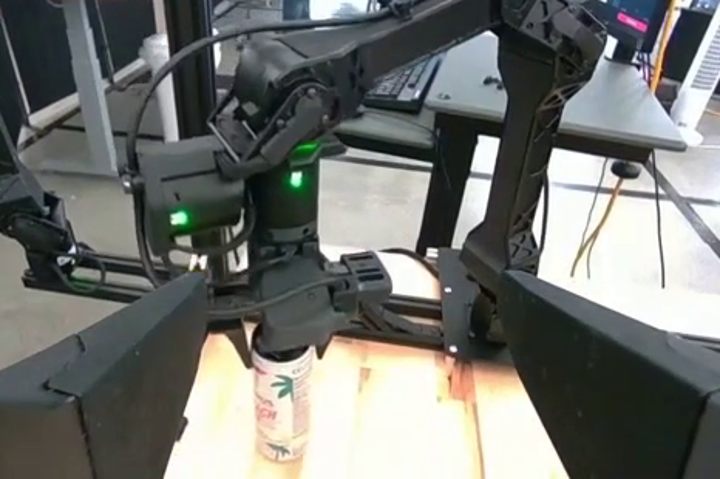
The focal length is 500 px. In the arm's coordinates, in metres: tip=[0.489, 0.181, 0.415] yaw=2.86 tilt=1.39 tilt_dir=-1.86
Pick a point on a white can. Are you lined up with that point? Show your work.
White can: pixel (281, 405)
Where the gripper would land if lowered vertically: below the image
Error right in the image ~ -0.028 m
Error up in the image ~ 0.212 m
Image right, in the arm's axes = (cos(yaw), sin(yaw)) = (cos(2.86), sin(2.86)) = (-0.961, 0.278)
Image up, in the arm's axes = (-sin(yaw), cos(yaw)) = (-0.278, -0.961)
Move = error right * image right + error up * image up = -0.028 * (-0.961, 0.278) + 0.212 * (-0.278, -0.961) = (-0.032, -0.212) m
Target = tip + move = (0.489, 0.181) + (-0.032, -0.212) = (0.457, -0.031) m
Distance to move = sqrt((-0.032)**2 + (-0.212)**2) = 0.214 m
Lined up (within 0.02 m)? 0.214 >= 0.02, so no
